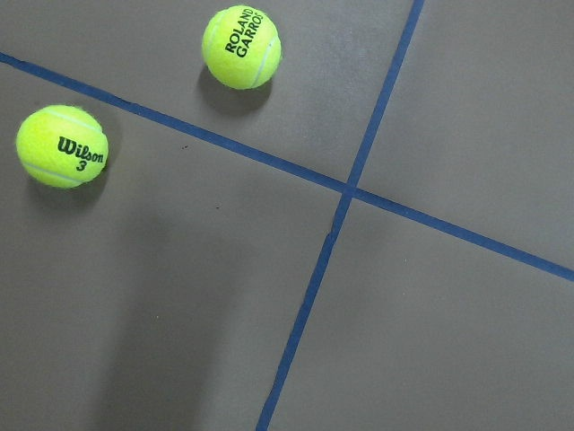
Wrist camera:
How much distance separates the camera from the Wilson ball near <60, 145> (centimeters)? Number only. 32.2
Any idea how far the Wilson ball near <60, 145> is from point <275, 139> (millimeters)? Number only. 181
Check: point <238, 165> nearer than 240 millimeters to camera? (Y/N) N
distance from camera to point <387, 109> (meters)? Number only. 0.400
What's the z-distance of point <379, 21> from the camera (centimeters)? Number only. 40.8
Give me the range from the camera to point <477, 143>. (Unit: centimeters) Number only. 40.1
